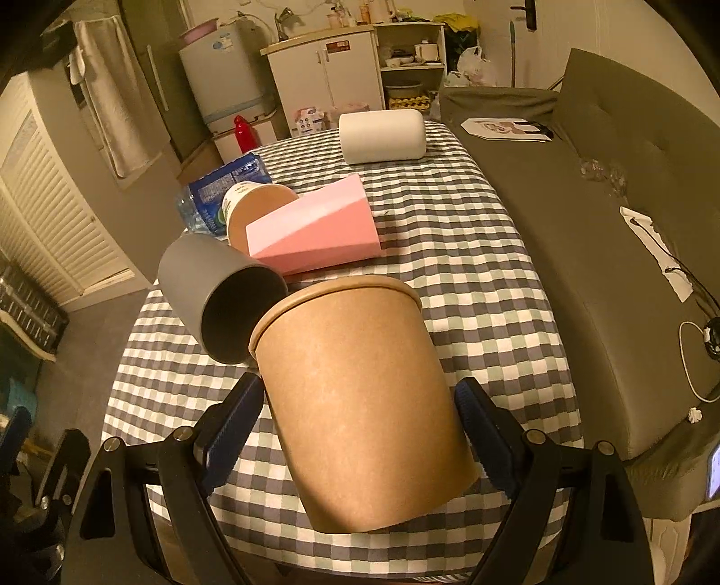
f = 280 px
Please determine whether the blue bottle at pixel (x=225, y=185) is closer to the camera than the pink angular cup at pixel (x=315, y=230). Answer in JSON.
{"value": false}
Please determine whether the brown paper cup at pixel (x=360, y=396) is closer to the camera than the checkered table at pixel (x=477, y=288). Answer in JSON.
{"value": true}
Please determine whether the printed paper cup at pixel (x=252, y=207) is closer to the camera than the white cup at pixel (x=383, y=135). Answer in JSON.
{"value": true}
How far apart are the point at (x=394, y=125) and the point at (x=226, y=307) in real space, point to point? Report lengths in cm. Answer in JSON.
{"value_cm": 26.3}
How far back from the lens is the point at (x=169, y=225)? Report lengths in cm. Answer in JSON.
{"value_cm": 117.5}
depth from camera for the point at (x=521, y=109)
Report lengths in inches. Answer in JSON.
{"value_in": 31.4}
